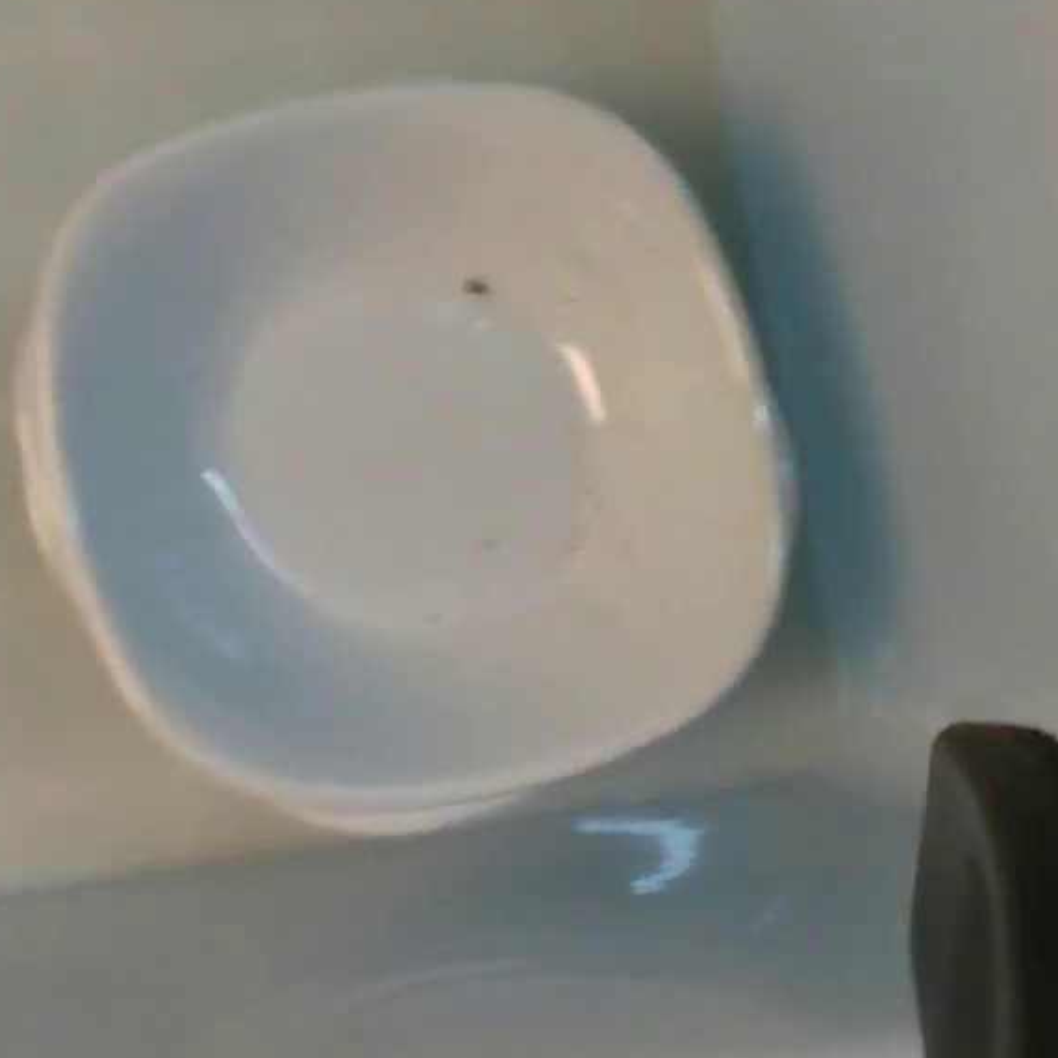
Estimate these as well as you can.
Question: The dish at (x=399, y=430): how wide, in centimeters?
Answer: 12.7 cm

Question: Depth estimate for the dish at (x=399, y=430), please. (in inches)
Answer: 12.3 in

